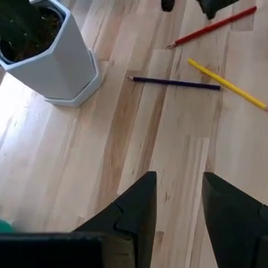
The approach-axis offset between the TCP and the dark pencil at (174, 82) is 14 inches.
